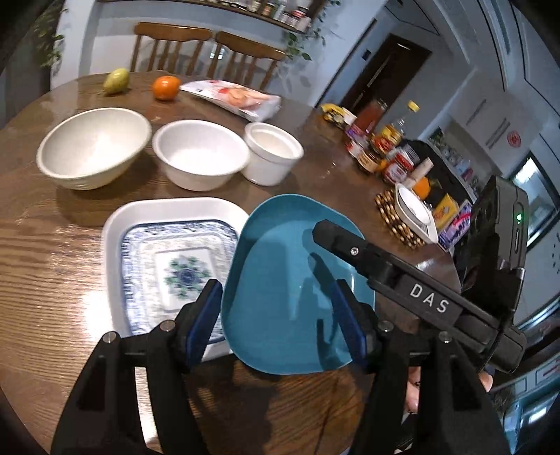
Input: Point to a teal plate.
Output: 280,266
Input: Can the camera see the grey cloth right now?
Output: No.
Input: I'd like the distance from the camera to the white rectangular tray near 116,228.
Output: 15.0 cm.
